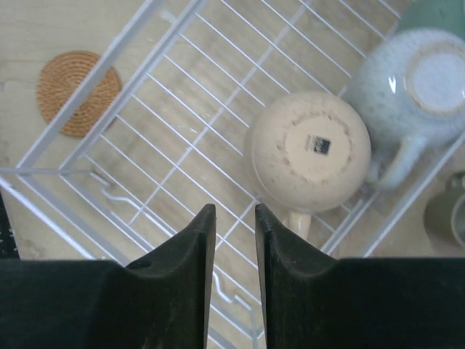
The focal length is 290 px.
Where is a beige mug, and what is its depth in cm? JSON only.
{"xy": [307, 149], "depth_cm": 19.9}
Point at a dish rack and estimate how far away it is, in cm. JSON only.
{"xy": [160, 156], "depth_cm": 33.3}
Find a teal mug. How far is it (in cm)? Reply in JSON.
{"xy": [445, 14], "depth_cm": 23.7}
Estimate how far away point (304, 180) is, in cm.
20.2
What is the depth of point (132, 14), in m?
0.331
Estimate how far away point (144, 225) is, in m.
0.335
